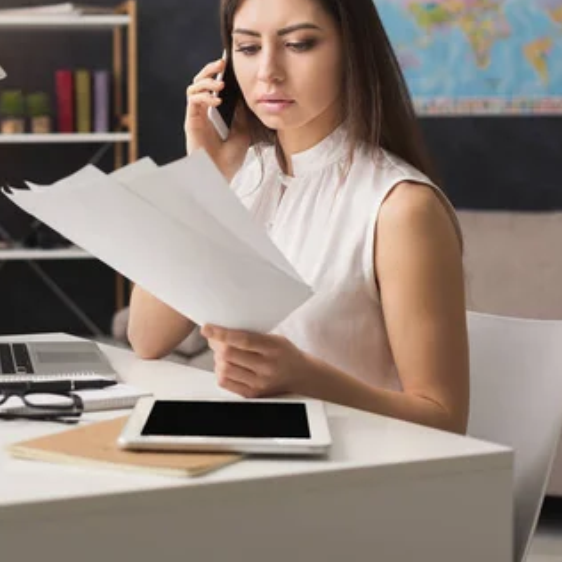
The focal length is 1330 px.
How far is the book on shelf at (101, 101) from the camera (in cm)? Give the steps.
Opposite edges: (101, 70), (101, 133)
Real size ≈ 21.2 cm
Apparent size = 133 − 70 = 63 px
Distance from the camera = focal length × real size ÷ apparent size = 1330 × 21.2 ÷ 63 = 447.6 cm
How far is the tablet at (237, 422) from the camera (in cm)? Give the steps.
Opposite edges: (122, 429), (330, 433)
Real size ≈ 21.1 cm
Apparent size = √((330 − 122)² + (433 − 429)²) = 208 px
Distance from the camera = focal length × real size ÷ apparent size = 1330 × 21.1 ÷ 208 = 134.9 cm
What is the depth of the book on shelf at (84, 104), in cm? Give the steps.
Opposite edges: (83, 68), (84, 133)
Real size ≈ 21.5 cm
Apparent size = √((84 − 83)² + (133 − 68)²) = 65 px
Distance from the camera = focal length × real size ÷ apparent size = 1330 × 21.5 ÷ 65 = 439.9 cm
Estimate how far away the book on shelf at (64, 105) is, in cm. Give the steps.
Opposite edges: (63, 68), (66, 133)
Real size ≈ 21.5 cm
Apparent size = √((66 − 63)² + (133 − 68)²) = 65 px
Distance from the camera = focal length × real size ÷ apparent size = 1330 × 21.5 ÷ 65 = 439.9 cm
